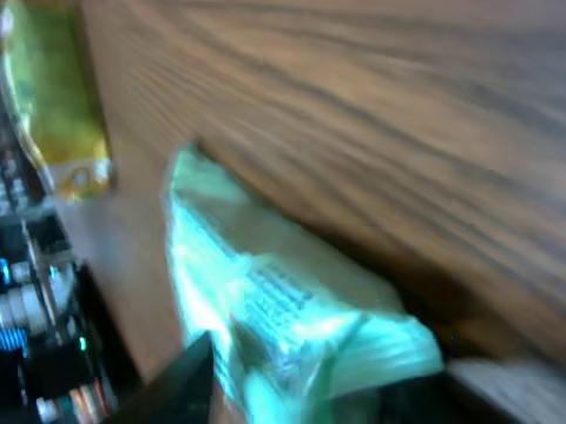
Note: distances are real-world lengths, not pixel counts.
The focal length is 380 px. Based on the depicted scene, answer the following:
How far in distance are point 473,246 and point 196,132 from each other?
0.119 m

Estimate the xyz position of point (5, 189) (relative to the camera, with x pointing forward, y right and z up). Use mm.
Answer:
(492, -350, 29)

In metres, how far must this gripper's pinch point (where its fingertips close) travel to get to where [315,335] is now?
0.022

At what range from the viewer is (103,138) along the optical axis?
282mm

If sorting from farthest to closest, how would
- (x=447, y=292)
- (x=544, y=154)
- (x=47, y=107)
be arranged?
1. (x=47, y=107)
2. (x=447, y=292)
3. (x=544, y=154)

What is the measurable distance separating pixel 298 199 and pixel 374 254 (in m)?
0.030

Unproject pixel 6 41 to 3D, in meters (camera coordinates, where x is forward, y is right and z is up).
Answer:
(0.254, -0.180, 0.111)

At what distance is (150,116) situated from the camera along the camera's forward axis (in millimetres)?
196

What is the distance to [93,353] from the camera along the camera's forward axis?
443 millimetres

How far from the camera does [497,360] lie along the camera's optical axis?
0.240 feet

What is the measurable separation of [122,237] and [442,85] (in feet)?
0.980

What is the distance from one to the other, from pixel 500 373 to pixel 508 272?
22mm

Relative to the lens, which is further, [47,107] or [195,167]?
[47,107]

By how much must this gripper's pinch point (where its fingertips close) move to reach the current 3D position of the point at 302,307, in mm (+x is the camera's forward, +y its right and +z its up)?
(-15, 1, 14)

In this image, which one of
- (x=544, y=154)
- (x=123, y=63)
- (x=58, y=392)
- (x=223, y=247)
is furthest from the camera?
(x=58, y=392)

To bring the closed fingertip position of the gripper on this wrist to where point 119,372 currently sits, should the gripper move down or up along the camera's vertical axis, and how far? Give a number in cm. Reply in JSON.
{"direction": "down", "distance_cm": 13.8}

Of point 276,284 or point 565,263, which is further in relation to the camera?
point 276,284

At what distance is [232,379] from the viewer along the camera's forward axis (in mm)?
98

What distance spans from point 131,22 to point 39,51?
11.0 cm

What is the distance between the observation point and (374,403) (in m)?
0.081

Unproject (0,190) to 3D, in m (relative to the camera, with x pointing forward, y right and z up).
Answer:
(0.488, -0.353, 0.027)

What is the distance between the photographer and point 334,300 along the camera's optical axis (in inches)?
3.04

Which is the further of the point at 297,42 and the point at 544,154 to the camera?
the point at 297,42

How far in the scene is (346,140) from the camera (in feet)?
0.303

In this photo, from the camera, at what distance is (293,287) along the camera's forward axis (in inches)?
3.33

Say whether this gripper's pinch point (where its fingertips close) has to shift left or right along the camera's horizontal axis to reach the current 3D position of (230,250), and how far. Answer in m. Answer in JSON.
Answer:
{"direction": "left", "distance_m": 0.018}

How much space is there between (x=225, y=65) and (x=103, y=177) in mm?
196
